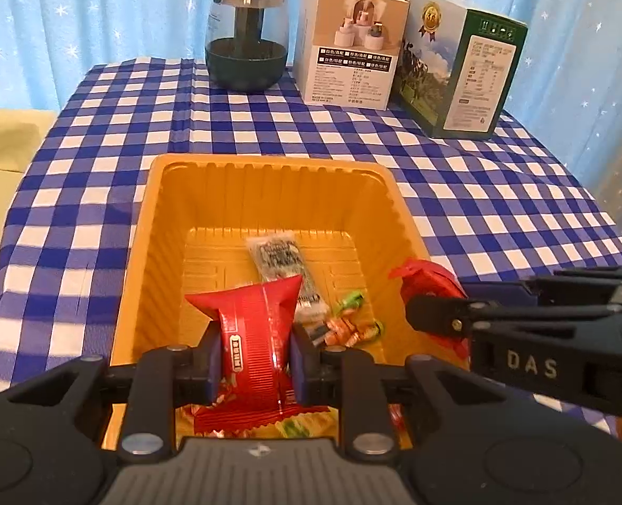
[INFO] greater camera distance (pixel (12, 325), pixel (406, 90)): pixel (406, 90)
[INFO] proximity winner pixel (131, 199) vs pixel (403, 477): pixel (403, 477)
[INFO] pixel (94, 244) camera distance: 31.3 centimetres
